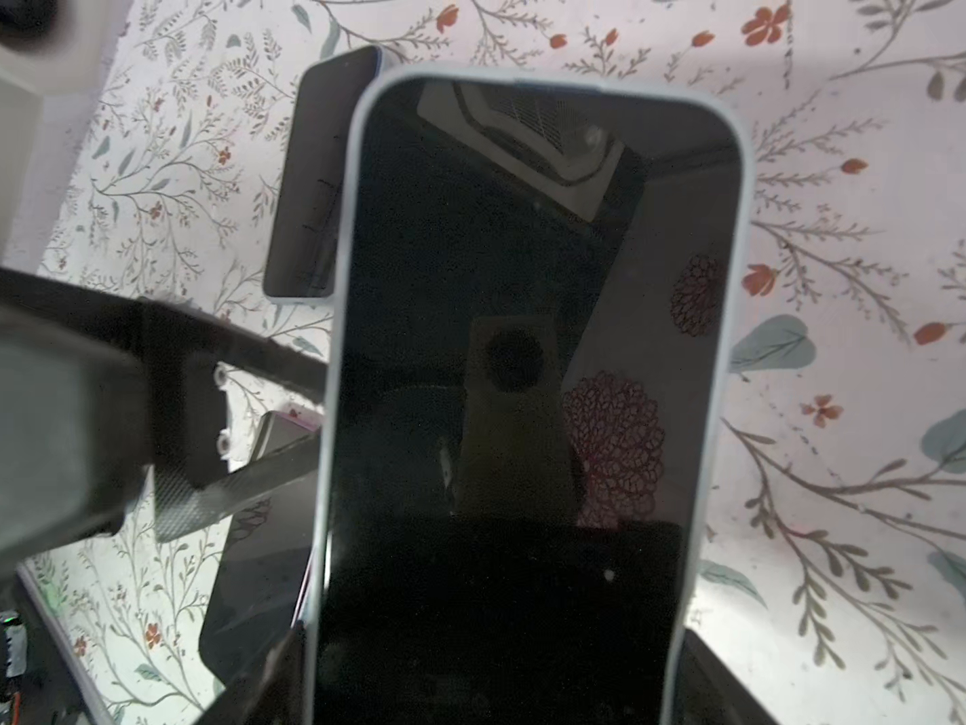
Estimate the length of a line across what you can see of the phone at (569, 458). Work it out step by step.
Real span ~ 7.2 cm
Edges: (323, 434), (707, 472)
Span in the image = sqrt((707 - 323)**2 + (472 - 434)**2) = 386 px
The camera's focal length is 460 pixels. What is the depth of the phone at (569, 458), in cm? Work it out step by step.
Distance = focal length * real span / span in the image = 460 * 7.2 / 386 = 8.6 cm
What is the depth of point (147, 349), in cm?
13.1
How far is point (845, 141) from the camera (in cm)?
16.6
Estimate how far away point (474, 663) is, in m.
0.09
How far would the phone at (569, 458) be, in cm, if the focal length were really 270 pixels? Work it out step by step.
Distance = focal length * real span / span in the image = 270 * 7.2 / 386 = 5.0 cm
